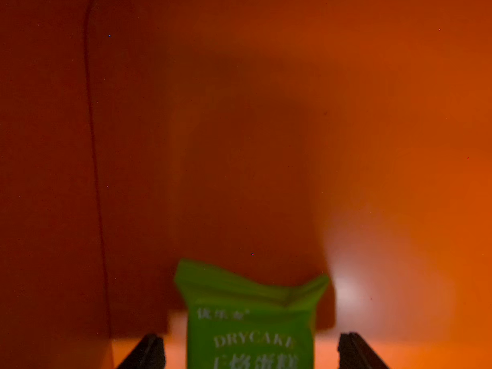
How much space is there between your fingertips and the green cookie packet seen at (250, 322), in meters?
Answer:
0.016 m
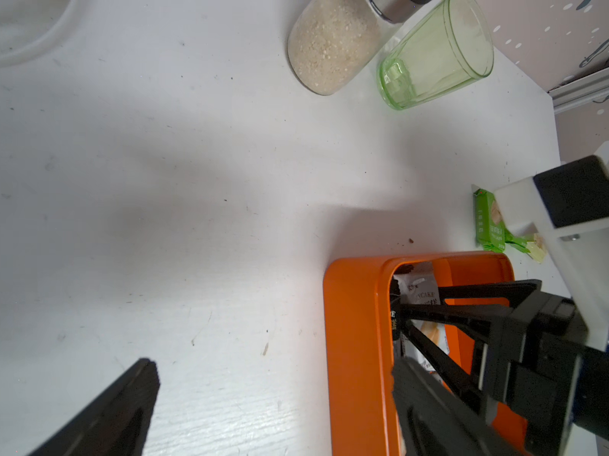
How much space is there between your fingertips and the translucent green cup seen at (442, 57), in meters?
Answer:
0.256 m
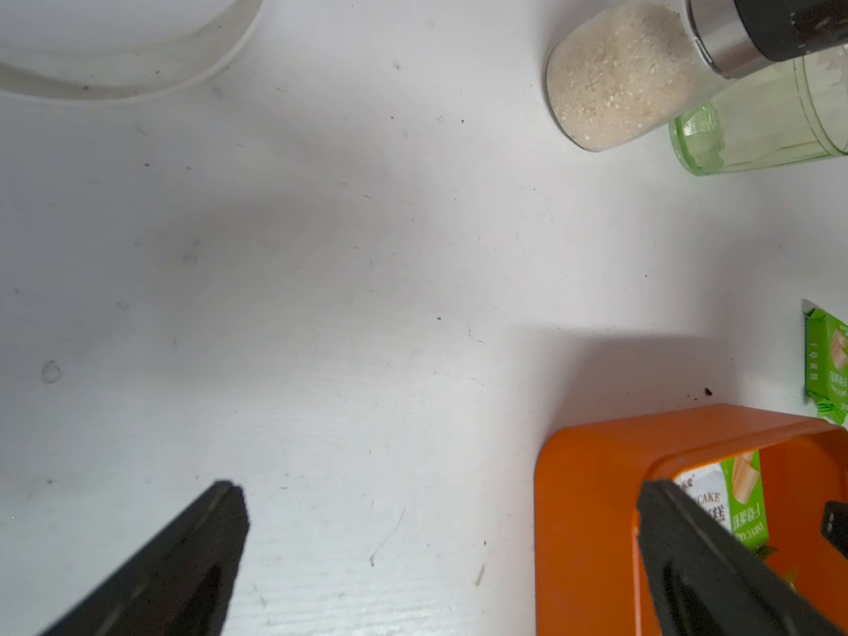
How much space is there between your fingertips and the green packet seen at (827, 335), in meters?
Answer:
0.393 m
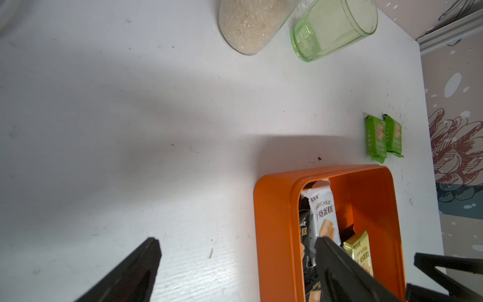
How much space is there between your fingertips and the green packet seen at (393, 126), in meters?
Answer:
0.414 m
